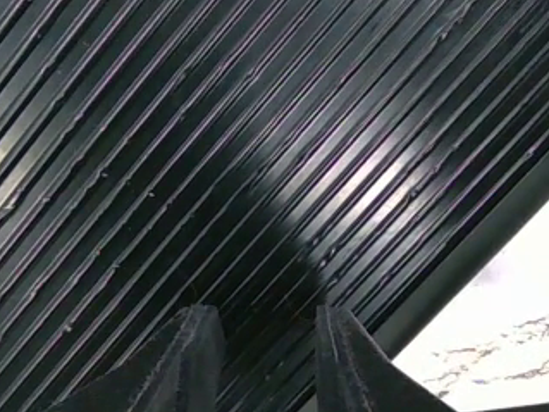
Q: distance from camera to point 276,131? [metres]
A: 0.138
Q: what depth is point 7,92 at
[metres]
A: 0.127
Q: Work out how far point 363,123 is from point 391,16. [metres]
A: 0.022
